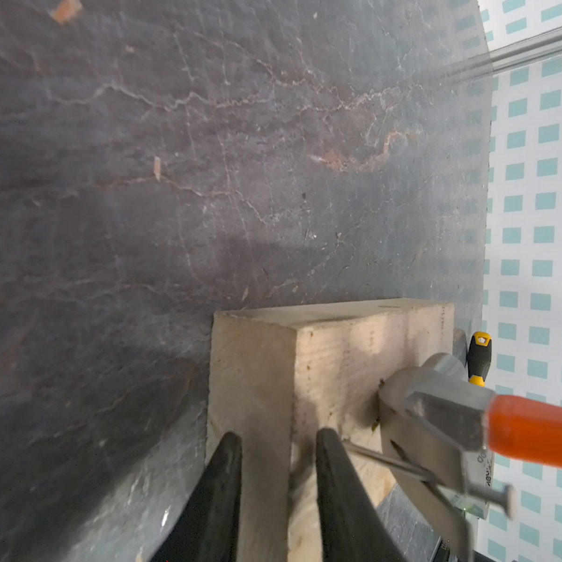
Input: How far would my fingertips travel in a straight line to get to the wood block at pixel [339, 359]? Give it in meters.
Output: 0.033 m
